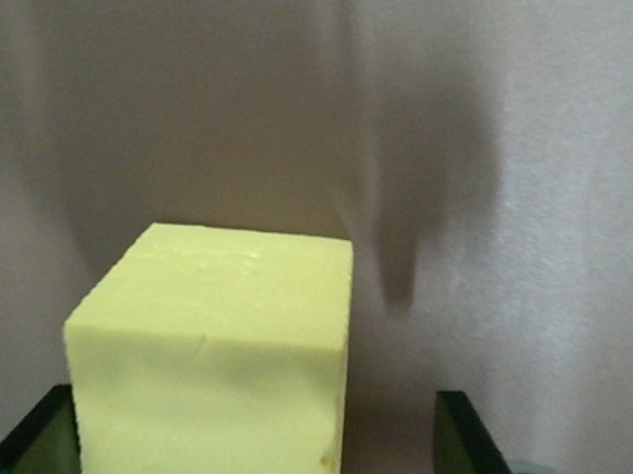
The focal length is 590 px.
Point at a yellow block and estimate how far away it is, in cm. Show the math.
Location: (207, 349)
Endpoints: (72, 378), (343, 394)
Span in pixels = √((343 - 72)² + (394 - 378)²) = 271 px
Real span ≈ 5.9 cm
Distance = focal length · real span / span in pixels = 590 · 5.9 / 271 = 12.8 cm
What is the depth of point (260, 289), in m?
0.144
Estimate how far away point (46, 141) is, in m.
0.179
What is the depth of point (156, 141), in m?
0.173
